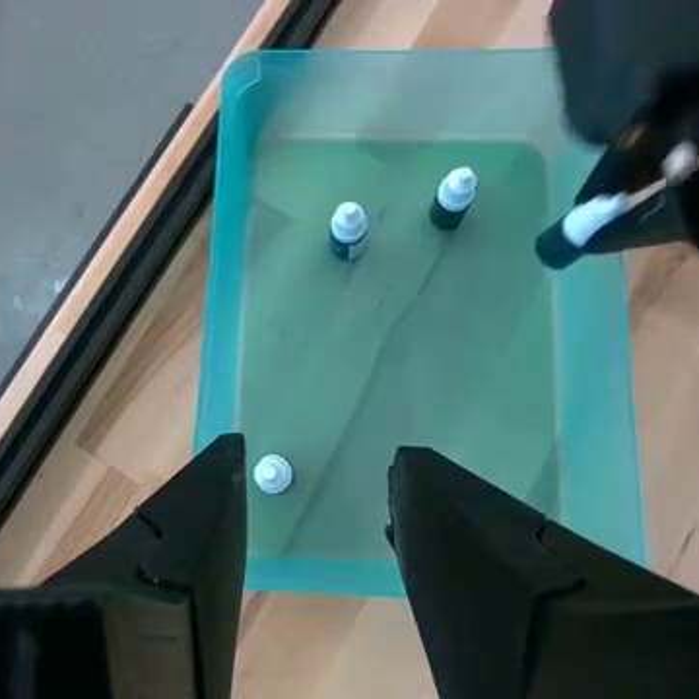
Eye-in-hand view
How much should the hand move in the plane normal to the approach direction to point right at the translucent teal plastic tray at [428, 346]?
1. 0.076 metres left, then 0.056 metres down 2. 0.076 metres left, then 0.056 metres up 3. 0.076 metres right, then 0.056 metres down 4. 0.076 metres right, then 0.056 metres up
3

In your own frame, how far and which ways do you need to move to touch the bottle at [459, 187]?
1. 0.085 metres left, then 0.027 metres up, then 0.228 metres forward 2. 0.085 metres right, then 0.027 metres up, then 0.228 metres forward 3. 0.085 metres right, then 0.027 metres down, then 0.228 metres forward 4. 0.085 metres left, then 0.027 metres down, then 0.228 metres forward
2

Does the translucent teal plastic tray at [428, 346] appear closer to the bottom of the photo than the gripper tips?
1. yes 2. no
2

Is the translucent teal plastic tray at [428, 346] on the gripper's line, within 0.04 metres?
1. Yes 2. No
2

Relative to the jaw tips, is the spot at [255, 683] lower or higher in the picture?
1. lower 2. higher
1

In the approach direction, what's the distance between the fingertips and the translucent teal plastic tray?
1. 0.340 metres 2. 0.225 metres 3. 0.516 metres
2

